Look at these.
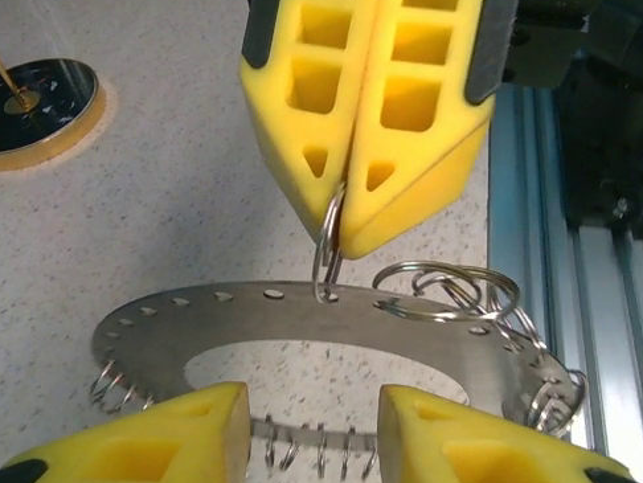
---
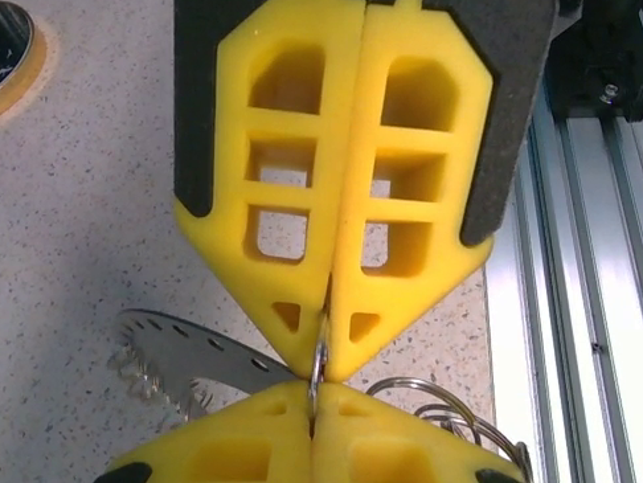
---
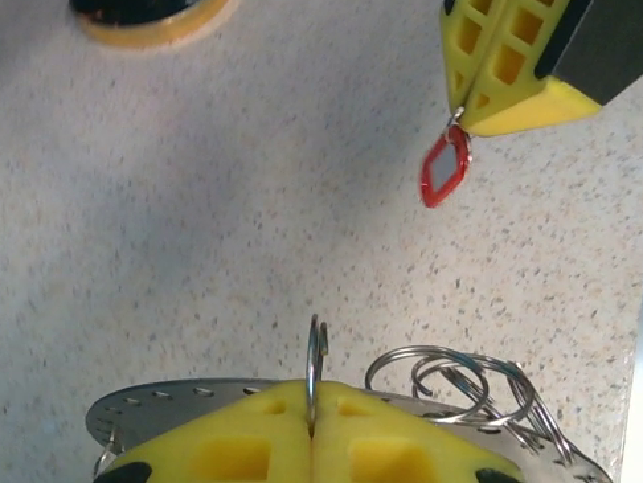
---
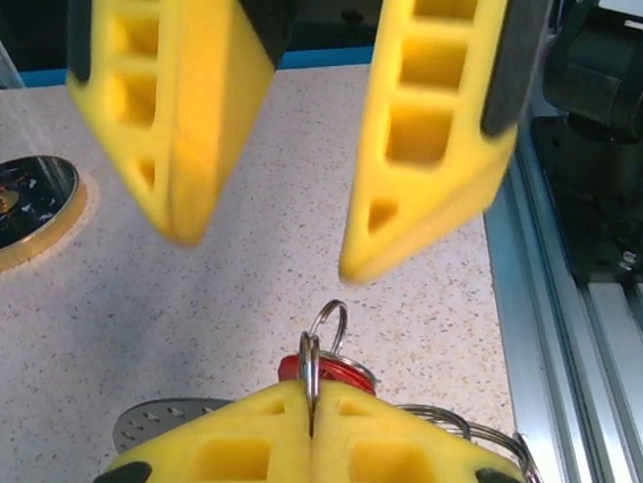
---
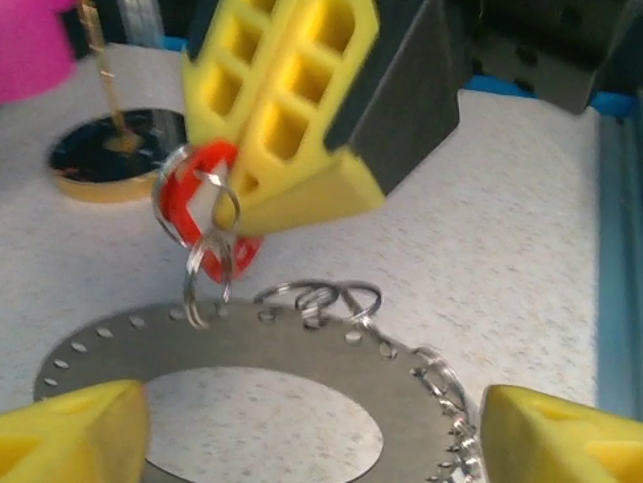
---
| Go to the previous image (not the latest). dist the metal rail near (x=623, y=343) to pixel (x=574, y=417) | 63 mm |
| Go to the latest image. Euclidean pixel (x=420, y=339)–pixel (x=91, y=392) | 292 mm |
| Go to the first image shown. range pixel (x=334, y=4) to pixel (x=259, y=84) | 21 mm |
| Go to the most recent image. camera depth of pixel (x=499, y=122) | 576 mm |
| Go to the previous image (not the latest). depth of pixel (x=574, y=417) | 307 mm |
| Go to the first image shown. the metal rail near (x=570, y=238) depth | 377 mm |
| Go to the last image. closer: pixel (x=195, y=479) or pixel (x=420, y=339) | pixel (x=195, y=479) |
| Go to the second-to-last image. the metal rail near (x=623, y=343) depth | 332 mm |
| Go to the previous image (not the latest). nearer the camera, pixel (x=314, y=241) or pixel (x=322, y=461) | pixel (x=322, y=461) |
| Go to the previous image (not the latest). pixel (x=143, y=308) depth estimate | 400 mm |
